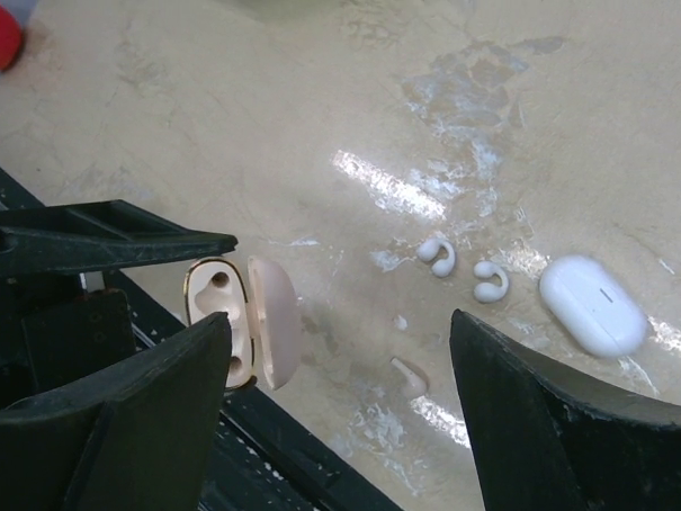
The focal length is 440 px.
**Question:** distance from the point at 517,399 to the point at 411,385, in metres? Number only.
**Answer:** 0.226

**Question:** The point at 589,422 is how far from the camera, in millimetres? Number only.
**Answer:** 64

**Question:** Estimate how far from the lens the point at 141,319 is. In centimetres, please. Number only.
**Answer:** 40.4

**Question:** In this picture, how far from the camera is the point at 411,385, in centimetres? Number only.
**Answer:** 30.6

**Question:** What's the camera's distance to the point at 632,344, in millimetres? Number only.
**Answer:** 247

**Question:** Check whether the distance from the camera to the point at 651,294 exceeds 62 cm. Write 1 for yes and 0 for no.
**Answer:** 0

